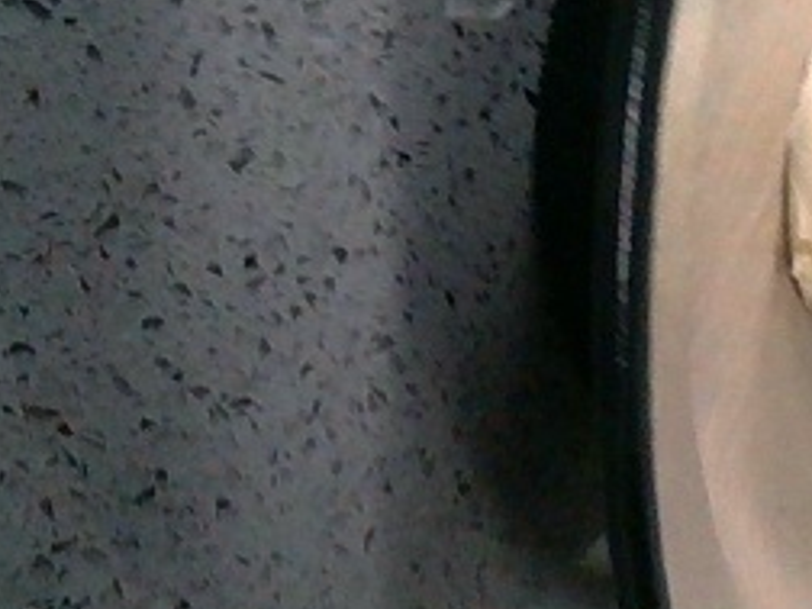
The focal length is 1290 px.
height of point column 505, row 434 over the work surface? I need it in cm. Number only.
0.0
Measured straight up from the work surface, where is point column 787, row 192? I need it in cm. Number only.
2.4
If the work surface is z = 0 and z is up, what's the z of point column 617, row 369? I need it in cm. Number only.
4.5
